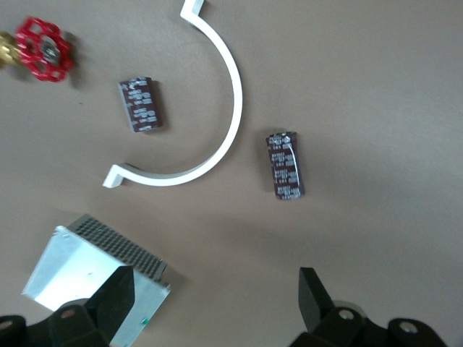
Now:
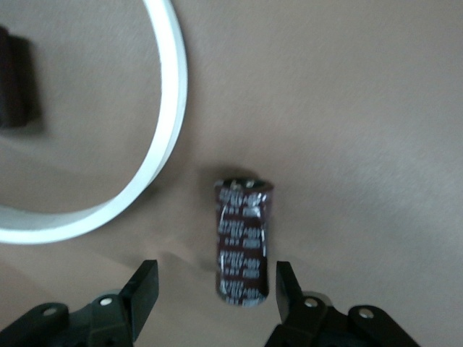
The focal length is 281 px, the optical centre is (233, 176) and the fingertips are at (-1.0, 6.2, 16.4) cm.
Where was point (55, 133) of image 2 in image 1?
[175, 127]
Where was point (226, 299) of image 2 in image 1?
[282, 197]
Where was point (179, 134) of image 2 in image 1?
[241, 114]
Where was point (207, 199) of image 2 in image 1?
[261, 148]
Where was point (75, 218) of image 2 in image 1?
[191, 171]
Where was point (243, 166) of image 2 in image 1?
[278, 126]
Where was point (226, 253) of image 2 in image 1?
[278, 171]
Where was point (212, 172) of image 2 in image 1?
[262, 133]
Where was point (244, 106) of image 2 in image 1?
[273, 94]
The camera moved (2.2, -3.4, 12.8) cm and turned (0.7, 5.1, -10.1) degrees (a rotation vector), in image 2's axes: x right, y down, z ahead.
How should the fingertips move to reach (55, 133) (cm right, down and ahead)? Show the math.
Match in image 1: (175, 127)
Lens distortion: small
Corrected for the turn = (175, 127) rotated by (-0.7, -5.1, 10.1) degrees = (158, 118)
Disparity in x = 158 - 55 = 103 px
Pixels from centre = 158 - 233 = -75 px
Depth = (focal length · move right - pixels from centre · move ahead) / disparity = (281 · 2.2 - (-75) · 12.8) / 103 = (618.2 - (-960)) / 103 = 1578.2 / 103 = 15.3 cm
Right of the camera = (x - centre x) · depth / focal length = (55 - 233) · 15.3 / 281 = -9.7 cm
Down from the camera = (y - centre y) · depth / focal length = (133 - 176) · 15.3 / 281 = -2.3 cm
From the fingertips = (right, down, depth) - fingertips = (-9.7, -2.3, 15.3) - (-1.0, 6.2, 16.4) = (-8.7, -8.5, -1.1) cm
If I closed now, would that point be between the fingertips? no
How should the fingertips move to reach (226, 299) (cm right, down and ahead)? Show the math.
Match in image 1: (282, 197)
Lens distortion: small
Corrected for the turn = (282, 197) rotated by (-0.7, -5.1, 10.1) degrees = (252, 206)
Disparity in y = 206 - 299 = -93 px
Pixels from centre = 206 - 176 = 30 px
Depth = (focal length · move down - pixels from centre · move ahead) / disparity = (281 · (-3.4) - 30 · 12.8) / (-93) = (-955.4 - 384) / (-93) = -1339.4 / (-93) = 14.4 cm
Right of the camera = (x - centre x) · depth / focal length = (226 - 233) · 14.4 / 281 = -0.4 cm
Down from the camera = (y - centre y) · depth / focal length = (299 - 176) · 14.4 / 281 = 6.3 cm
From the fingertips = (right, down, depth) - fingertips = (-0.4, 6.3, 14.4) - (-1.0, 6.2, 16.4) = (0.6, 0.1, -2.0) cm
If I closed now, would that point be between the fingertips? yes
